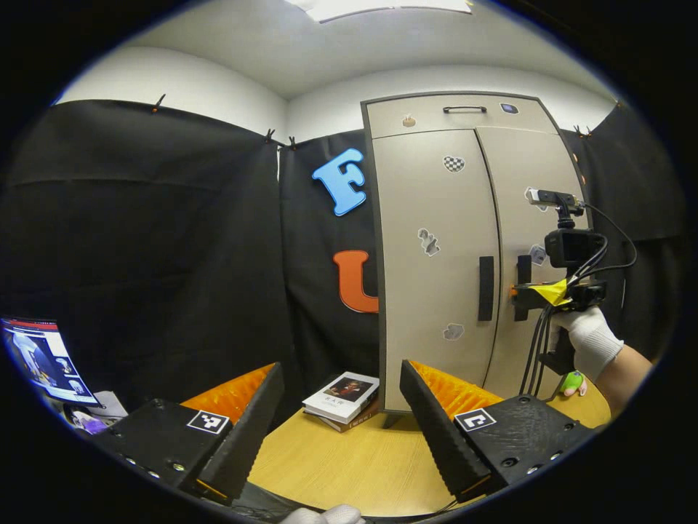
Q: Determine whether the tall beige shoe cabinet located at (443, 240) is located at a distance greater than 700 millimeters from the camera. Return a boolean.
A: False
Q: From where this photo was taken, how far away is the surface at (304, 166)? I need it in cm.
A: Close to 107.7 centimeters.
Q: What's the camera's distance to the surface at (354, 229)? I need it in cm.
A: Around 102.9 centimeters.
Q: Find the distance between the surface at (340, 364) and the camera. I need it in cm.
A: Approximately 108.0 centimeters.
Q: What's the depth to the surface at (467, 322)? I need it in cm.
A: The camera is 43.6 centimeters from the surface at (467, 322).
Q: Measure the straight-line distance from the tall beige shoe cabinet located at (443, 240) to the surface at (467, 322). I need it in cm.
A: Looks like 20.6 centimeters.
